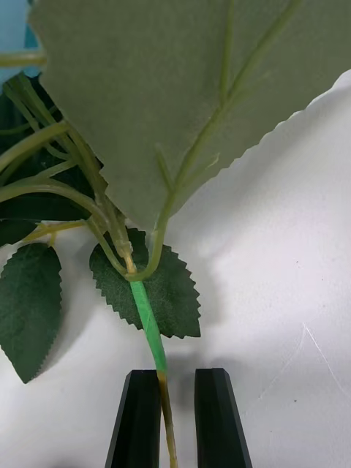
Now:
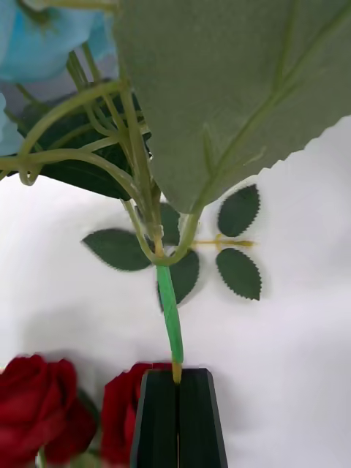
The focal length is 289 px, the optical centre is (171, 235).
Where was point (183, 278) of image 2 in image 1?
[37, 313]
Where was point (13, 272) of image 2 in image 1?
out of view
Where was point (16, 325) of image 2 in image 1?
out of view
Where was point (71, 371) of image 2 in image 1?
out of view
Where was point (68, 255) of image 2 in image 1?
out of view
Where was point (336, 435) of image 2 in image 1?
out of view
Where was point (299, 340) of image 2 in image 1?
[312, 388]
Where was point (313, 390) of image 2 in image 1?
out of view
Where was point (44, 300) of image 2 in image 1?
out of view
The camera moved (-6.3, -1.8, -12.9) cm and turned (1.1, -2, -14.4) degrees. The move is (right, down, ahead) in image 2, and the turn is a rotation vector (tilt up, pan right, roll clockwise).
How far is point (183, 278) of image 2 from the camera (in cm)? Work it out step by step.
Same point in image 1: (37, 313)
Lens distortion: small
Corrected for the turn = (37, 313) rotated by (-1.1, 2, 14.4) degrees = (33, 283)
Disparity in x = 33 − 183 = -150 px
Pixels from centre = 33 − 171 = -138 px
Depth = (focal length × move right − pixels from centre × move ahead) / disparity = (289 × (-6.3) − (-138) × (-12.9)) / (-150) = (-1820.7 − 1780.2) / (-150) = -3600.9 / (-150) = 24.0 cm
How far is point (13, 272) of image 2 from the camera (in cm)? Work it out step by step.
Same point in image 1: out of view, so can't triangulate
Estimated depth ≈ 28.7 cm
